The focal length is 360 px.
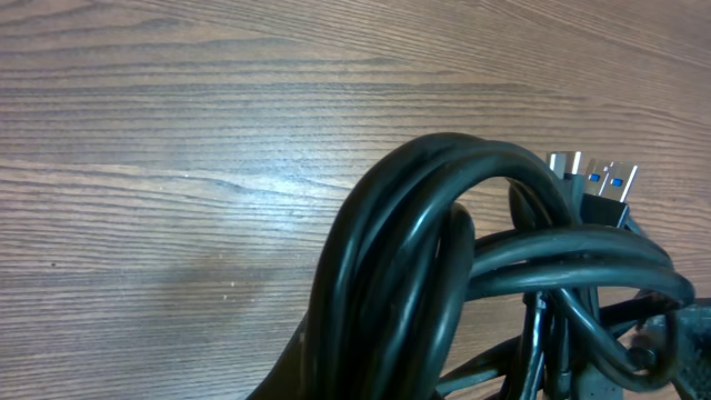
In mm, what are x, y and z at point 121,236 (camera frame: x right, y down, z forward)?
(-163, 25, 249)

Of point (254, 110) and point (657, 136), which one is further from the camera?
point (657, 136)

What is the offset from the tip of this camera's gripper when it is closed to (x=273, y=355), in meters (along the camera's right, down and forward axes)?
(-0.062, 0.084, 0.180)

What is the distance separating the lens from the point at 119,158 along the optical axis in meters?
0.254

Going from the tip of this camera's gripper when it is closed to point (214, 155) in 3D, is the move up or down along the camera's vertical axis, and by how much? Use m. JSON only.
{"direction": "up", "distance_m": 0.069}

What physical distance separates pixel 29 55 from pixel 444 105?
1.084ft

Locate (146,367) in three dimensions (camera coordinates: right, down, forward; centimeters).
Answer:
(-14.4, 11.4, 24.5)

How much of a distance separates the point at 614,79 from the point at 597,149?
0.107 metres

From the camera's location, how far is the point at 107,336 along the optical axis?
0.784 feet

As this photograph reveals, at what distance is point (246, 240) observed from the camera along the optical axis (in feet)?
0.911

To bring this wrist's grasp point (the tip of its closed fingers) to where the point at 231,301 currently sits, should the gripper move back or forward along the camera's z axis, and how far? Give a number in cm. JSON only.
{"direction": "forward", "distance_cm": 17.3}

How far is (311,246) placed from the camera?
0.968 ft

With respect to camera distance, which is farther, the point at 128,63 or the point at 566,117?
the point at 566,117

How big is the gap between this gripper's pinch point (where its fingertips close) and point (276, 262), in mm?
199

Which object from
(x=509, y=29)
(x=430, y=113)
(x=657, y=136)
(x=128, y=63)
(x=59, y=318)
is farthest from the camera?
(x=657, y=136)

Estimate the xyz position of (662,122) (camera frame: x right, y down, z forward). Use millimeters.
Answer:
(415, -105, 485)

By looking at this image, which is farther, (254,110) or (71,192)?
(254,110)

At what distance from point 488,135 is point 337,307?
348 millimetres

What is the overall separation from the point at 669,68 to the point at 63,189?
0.714 meters

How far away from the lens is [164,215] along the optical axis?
26.0 centimetres

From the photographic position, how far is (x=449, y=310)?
6.5 cm

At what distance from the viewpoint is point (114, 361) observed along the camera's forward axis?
239mm

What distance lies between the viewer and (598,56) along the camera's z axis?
453 millimetres

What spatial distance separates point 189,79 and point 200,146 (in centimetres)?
5.3

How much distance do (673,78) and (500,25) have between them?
30.8 cm

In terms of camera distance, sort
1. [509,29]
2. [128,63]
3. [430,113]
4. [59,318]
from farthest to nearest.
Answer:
[509,29] > [430,113] > [128,63] > [59,318]

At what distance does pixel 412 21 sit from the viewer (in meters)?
0.357
